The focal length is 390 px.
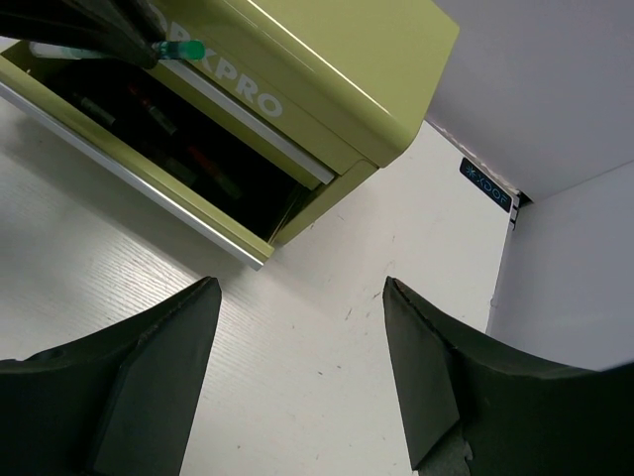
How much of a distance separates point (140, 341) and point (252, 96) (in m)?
0.205

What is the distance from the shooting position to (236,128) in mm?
307

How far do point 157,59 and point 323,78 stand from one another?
0.092 meters

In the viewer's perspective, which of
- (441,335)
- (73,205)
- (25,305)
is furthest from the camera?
(73,205)

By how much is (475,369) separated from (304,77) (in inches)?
7.85

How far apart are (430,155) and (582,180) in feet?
0.784

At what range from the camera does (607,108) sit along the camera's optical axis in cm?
48.4

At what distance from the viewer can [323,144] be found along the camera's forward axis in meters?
0.261

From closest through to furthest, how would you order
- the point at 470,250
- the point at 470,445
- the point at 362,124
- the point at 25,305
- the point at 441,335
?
the point at 470,445 < the point at 441,335 < the point at 362,124 < the point at 25,305 < the point at 470,250

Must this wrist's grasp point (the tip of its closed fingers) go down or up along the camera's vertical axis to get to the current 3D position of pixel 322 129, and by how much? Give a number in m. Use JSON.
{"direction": "up", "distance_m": 0.090}

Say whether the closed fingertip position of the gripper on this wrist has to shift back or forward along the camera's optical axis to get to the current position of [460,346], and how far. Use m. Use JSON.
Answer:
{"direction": "back", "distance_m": 0.065}

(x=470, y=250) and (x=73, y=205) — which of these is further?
(x=470, y=250)

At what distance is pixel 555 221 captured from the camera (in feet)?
1.892

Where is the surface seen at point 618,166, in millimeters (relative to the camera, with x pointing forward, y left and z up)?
(536, -420, 108)

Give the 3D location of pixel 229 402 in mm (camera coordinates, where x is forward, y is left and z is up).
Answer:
(336, 77, -138)

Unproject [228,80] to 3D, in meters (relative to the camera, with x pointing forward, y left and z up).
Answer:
(0.251, 0.058, 0.106)

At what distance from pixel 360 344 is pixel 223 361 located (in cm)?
14.5

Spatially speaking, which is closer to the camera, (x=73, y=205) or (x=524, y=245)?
(x=73, y=205)

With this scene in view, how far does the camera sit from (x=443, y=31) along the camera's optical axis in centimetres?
28.3

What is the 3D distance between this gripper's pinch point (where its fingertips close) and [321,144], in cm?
14.0

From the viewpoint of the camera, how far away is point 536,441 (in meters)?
0.054

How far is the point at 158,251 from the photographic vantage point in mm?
349

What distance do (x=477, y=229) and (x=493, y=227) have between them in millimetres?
36

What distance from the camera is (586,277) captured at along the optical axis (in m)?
0.475

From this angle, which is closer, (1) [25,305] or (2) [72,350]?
(2) [72,350]

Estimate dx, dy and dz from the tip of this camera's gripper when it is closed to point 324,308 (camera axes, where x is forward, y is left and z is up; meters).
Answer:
(0.255, -0.013, -0.051)

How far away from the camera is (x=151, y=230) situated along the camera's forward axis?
35.1cm
